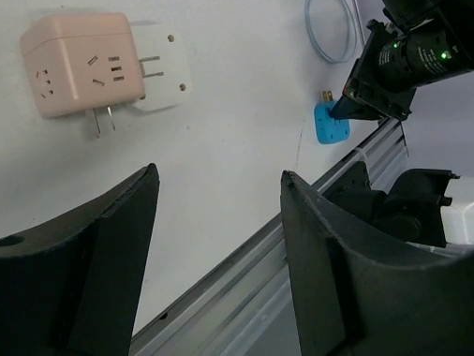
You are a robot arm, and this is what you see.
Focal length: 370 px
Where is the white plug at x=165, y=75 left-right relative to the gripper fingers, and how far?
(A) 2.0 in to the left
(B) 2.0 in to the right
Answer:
A
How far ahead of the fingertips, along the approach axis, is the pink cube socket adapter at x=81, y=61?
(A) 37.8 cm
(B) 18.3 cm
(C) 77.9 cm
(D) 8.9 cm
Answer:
D
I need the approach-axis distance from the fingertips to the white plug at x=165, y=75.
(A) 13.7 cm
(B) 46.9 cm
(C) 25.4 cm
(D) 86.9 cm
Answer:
A
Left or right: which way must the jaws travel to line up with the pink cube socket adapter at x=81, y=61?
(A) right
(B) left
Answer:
B
